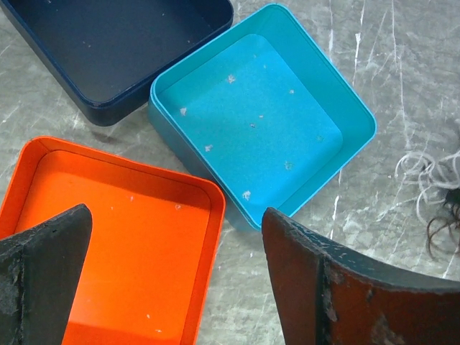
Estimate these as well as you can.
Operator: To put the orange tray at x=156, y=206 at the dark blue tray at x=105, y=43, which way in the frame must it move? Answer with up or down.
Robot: up
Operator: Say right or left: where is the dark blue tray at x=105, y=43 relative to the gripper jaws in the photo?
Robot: left
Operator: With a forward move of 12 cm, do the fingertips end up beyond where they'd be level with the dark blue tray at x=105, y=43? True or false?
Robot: false
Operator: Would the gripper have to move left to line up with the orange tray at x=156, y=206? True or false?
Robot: true
